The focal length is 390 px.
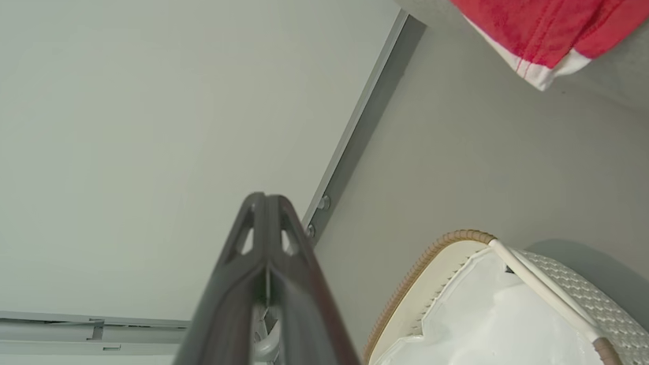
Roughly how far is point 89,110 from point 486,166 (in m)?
0.63

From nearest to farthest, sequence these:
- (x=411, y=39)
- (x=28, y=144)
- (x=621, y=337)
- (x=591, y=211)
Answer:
1. (x=621, y=337)
2. (x=591, y=211)
3. (x=28, y=144)
4. (x=411, y=39)

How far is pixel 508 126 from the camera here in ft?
1.92

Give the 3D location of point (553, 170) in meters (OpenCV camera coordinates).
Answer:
(0.272, -0.015, 0.521)

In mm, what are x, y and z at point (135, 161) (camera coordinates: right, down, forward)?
(-353, -39, 680)

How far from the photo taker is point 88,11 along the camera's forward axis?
0.53m

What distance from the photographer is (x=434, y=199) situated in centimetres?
67.8

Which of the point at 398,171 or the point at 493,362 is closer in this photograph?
the point at 493,362

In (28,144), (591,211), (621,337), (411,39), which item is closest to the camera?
(621,337)

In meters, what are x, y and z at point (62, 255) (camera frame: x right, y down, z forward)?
(-0.542, 0.155, 0.728)

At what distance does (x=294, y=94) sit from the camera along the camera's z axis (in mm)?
719

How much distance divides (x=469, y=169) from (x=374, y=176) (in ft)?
0.74

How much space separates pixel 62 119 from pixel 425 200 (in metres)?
0.63

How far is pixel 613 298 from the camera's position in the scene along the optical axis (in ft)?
1.46

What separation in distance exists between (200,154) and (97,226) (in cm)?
26.3

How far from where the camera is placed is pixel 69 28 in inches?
20.75

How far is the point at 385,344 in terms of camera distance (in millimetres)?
529

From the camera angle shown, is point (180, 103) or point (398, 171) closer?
point (180, 103)

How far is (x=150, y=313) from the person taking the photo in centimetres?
89.8

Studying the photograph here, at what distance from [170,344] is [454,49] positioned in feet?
2.73

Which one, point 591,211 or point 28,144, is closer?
point 591,211

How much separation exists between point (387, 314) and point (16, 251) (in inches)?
28.07

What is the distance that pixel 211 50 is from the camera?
0.62m
